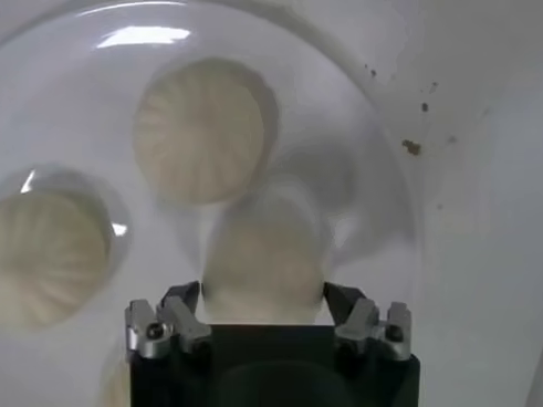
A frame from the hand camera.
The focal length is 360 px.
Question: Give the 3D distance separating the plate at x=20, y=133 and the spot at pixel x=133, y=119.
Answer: 6.7 centimetres

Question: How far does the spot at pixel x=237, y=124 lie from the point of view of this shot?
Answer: 22.6 centimetres

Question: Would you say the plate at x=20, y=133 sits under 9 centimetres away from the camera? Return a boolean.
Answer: false

